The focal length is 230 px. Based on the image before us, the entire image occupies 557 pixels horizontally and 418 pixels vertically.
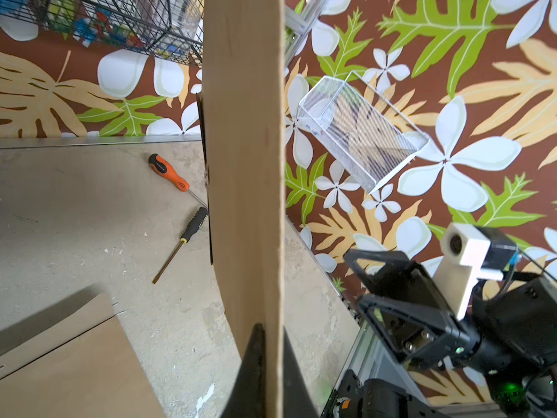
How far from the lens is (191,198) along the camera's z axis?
579 millimetres

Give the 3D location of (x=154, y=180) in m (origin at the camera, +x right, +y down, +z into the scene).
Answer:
(-0.293, -0.063, 0.541)

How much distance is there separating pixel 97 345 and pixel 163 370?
10.2 cm

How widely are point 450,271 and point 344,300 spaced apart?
1.920 feet

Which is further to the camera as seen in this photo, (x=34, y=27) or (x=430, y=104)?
(x=430, y=104)

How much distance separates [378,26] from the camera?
1.848 ft

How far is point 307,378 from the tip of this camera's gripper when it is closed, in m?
0.508

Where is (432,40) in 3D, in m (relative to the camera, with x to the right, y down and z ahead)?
(0.331, -0.340, 0.510)

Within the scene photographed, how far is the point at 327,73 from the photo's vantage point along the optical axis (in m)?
0.660

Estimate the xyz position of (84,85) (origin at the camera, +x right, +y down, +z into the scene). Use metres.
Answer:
(-0.375, -0.224, 0.436)

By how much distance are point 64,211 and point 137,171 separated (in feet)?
0.536

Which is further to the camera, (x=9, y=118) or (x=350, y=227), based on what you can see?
(x=350, y=227)

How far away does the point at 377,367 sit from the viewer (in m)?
0.651

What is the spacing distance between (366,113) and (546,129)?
329 millimetres

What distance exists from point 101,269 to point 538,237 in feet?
2.700

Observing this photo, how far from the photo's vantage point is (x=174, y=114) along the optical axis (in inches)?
24.88

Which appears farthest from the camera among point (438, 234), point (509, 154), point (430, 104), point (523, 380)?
point (438, 234)

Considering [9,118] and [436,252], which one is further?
[436,252]

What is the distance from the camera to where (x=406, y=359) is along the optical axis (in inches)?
9.37

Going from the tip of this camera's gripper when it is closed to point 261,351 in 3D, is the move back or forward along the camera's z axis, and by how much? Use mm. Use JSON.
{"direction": "back", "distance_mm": 18}

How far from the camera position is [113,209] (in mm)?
450

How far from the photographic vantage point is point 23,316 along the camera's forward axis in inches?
11.96

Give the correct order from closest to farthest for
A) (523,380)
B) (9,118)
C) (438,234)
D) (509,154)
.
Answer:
(523,380) < (9,118) < (509,154) < (438,234)

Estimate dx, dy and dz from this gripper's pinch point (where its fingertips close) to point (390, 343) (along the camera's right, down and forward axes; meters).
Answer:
(0.115, 0.078, 0.145)

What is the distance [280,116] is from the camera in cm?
6.1

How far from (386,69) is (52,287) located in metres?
0.769

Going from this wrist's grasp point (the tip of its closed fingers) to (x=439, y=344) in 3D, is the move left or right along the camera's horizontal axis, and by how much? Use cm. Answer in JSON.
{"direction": "right", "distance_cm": 15.3}
